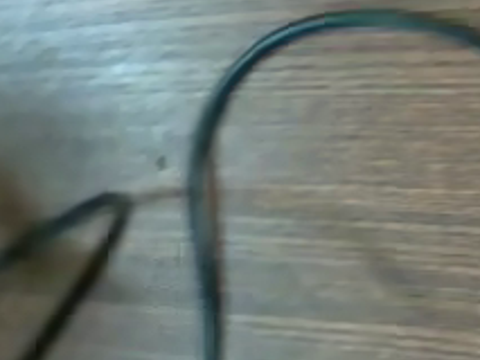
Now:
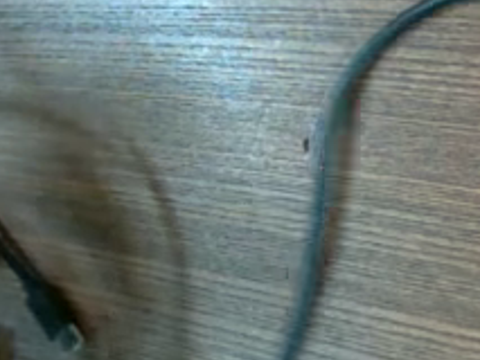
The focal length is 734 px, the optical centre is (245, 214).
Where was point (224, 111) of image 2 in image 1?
[80, 141]
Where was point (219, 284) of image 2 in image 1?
[99, 313]
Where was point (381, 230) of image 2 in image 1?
[242, 238]
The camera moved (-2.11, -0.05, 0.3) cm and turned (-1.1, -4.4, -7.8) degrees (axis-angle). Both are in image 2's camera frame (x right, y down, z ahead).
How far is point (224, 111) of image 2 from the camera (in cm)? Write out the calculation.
In image 1: (80, 141)
Lens distortion: small
Without the rotation = (80, 141) rotated by (1.1, 4.4, 7.8) degrees = (150, 110)
Parallax in x = 150 - 224 = -74 px
Pixels from centre = 150 - 245 = -95 px
Depth = (focal length * move right - pixels from centre * move ahead) / parallax = (734 * (-2.11) - (-95) * 0.3) / (-74) = (-1548.74 - (-28.5)) / (-74) = -1520.24 / (-74) = 20.5 cm
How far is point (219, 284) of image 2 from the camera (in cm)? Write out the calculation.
In image 1: (99, 313)
Lens distortion: small
Without the rotation = (99, 313) rotated by (1.1, 4.4, 7.8) degrees = (146, 281)
Parallax in x = 146 - 219 = -73 px
Pixels from centre = 146 - 245 = -99 px
Depth = (focal length * move right - pixels from centre * move ahead) / parallax = (734 * (-2.11) - (-99) * 0.3) / (-73) = (-1548.74 - (-29.7)) / (-73) = -1519.04 / (-73) = 20.8 cm
